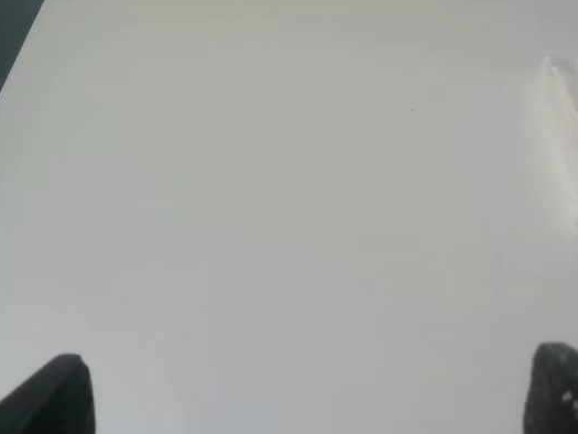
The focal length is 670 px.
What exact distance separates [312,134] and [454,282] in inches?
6.46

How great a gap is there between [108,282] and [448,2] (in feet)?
1.353

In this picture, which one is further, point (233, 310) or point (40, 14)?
point (40, 14)

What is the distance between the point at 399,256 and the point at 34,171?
27.6 centimetres

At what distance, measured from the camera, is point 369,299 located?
0.425 meters

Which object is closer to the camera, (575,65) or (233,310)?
(233,310)

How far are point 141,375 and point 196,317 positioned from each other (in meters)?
0.048

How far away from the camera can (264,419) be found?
0.375m

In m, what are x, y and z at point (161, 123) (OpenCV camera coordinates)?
(-0.102, -0.074, 0.533)

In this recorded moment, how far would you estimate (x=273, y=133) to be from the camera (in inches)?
20.60

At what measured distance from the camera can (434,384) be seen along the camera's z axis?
38.7 centimetres

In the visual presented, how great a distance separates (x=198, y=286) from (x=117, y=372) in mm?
73

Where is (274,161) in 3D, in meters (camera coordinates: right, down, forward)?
(-0.011, -0.042, 0.504)

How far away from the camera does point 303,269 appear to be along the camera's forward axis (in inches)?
17.33

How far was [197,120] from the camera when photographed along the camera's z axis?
1.755ft

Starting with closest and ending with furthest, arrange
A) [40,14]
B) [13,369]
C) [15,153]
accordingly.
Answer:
[13,369]
[15,153]
[40,14]

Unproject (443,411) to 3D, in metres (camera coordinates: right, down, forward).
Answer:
(0.085, 0.108, 0.377)

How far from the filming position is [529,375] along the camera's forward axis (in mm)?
388

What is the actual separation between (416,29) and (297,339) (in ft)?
1.095

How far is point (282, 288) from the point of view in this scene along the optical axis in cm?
43.1

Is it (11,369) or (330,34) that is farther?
(330,34)

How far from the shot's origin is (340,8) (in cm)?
63.2

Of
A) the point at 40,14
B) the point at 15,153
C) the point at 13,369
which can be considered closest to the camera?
the point at 13,369
